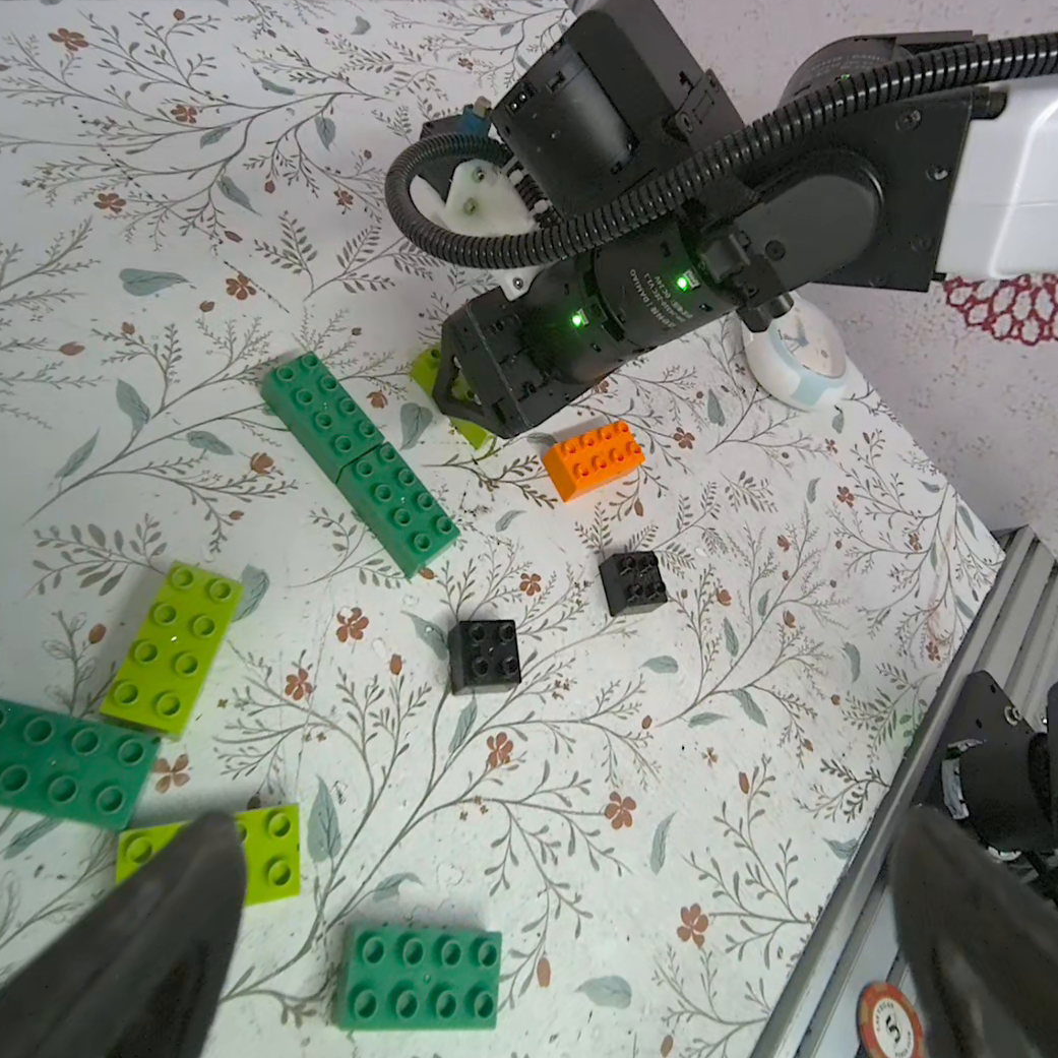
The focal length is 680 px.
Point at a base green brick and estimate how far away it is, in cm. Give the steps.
Pixel: (419, 979)
Opposite edges: (343, 979), (499, 979)
Span in the image = 499 − 343 = 156 px
Physical span ≈ 6.5 cm
Distance = focal length × physical span / span in the image = 680 × 6.5 / 156 = 28.3 cm
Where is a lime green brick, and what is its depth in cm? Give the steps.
Pixel: (169, 661)
Opposite edges: (137, 634), (211, 666)
Span in the image = √((211 − 137)² + (666 − 634)²) = 81 px
Physical span ≈ 3.3 cm
Distance = focal length × physical span / span in the image = 680 × 3.3 / 81 = 27.7 cm
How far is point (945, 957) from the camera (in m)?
0.08
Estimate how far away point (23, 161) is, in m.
0.38
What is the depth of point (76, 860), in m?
0.26
